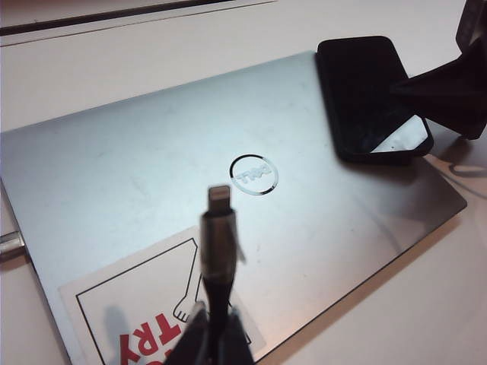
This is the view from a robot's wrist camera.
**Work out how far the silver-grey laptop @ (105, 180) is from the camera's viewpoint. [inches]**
approx. 9.9 inches

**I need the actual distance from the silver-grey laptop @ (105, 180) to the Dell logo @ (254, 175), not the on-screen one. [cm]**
approx. 11.2 centimetres

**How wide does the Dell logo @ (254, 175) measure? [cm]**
approx. 4.0 centimetres

